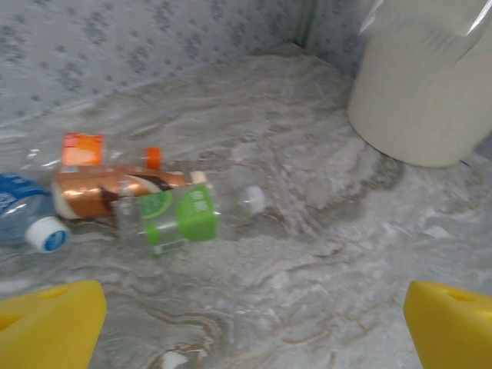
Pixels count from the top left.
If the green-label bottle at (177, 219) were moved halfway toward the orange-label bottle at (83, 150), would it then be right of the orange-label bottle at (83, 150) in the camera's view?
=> yes
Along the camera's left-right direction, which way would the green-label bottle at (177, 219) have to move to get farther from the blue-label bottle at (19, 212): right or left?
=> right
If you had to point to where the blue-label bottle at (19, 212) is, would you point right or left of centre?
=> left
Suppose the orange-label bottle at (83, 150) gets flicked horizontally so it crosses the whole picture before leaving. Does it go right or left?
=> right
